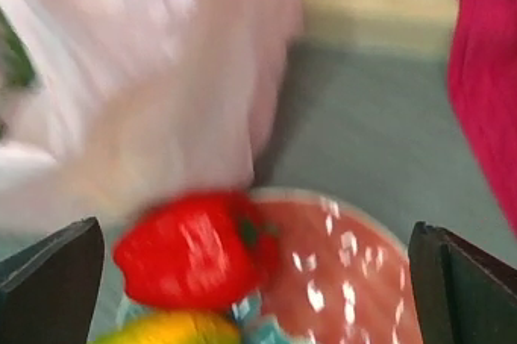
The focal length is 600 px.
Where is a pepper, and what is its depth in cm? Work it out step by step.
Location: (193, 250)
Endpoints: (124, 285), (266, 227)
Span in the image = √((266 − 124)² + (285 − 227)²) = 153 px
True span ≈ 9.3 cm
Distance from the camera = focal length × true span / span in the image = 600 × 9.3 / 153 = 36.5 cm
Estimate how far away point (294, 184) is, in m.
0.420
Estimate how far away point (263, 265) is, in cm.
35.2
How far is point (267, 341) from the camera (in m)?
0.387
